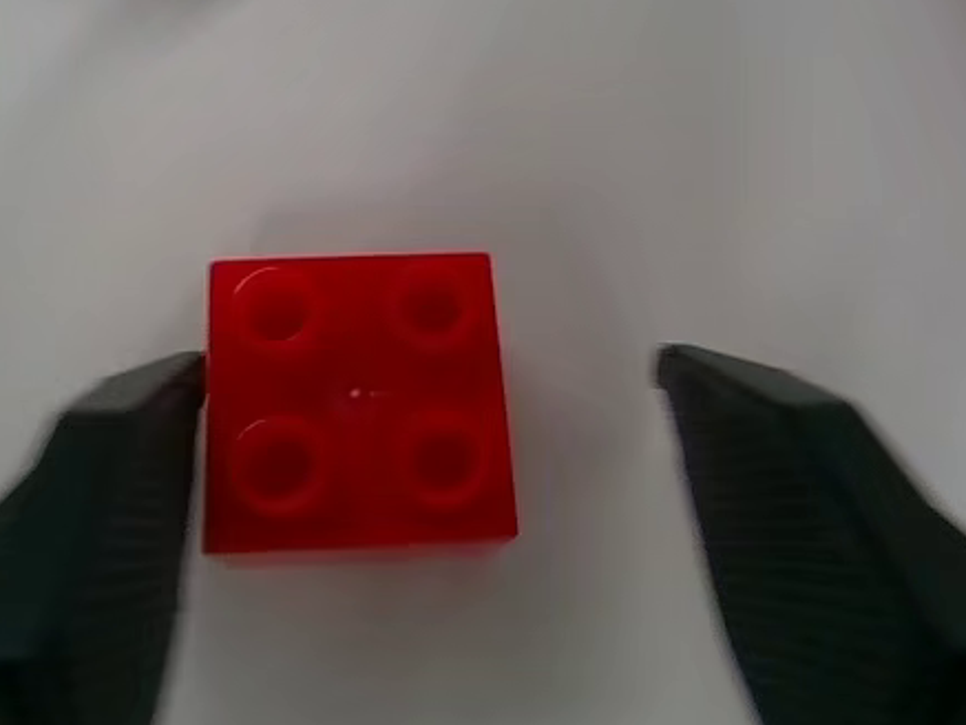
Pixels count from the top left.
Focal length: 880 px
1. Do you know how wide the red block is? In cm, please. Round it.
Approx. 3 centimetres.
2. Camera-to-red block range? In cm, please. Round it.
Approx. 9 centimetres.
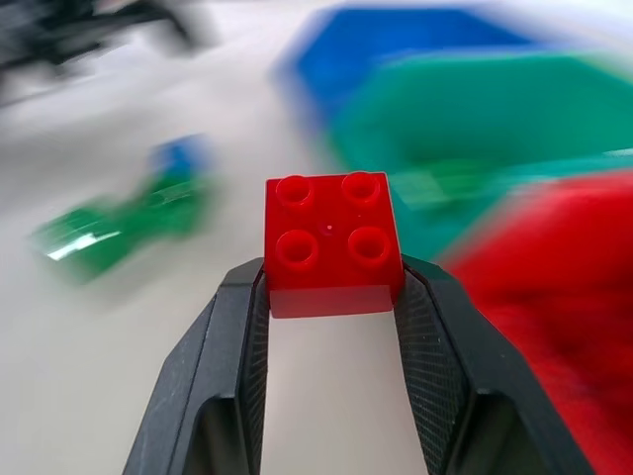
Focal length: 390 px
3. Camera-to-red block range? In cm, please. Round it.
Approx. 9 centimetres.
